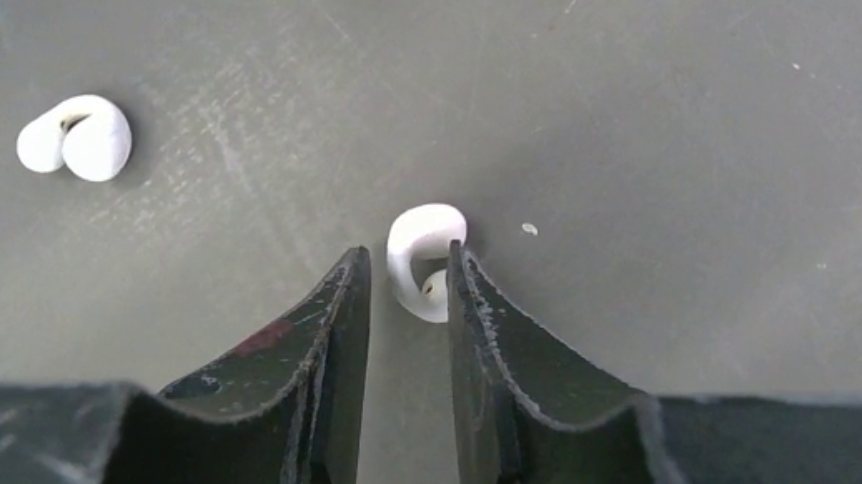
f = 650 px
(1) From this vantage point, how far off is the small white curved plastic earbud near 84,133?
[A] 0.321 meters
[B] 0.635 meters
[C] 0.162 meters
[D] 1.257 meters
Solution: [C] 0.162 meters
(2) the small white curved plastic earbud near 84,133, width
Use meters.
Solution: 0.027 meters.
